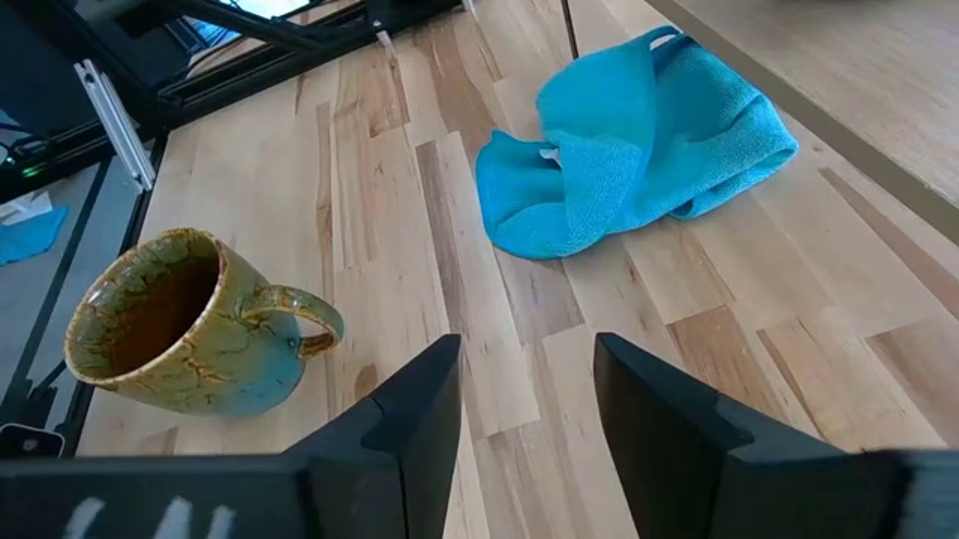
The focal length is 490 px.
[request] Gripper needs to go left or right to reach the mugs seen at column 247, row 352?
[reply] left
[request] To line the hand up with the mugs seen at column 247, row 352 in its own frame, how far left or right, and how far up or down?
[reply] 0.152 meters to the left; 0.089 meters down
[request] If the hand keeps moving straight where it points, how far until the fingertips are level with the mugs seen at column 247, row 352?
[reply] 0.153 meters
